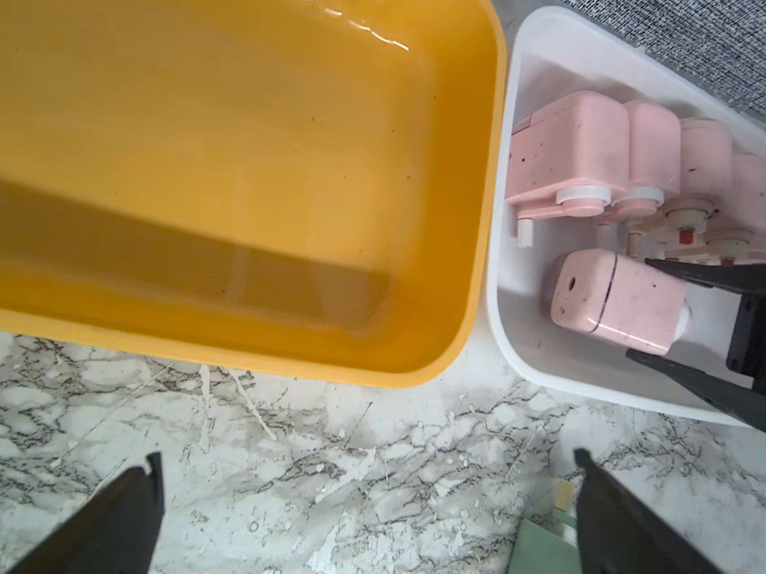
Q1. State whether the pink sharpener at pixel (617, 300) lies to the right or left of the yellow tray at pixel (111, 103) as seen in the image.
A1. right

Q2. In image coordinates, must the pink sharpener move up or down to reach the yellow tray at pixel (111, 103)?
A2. up

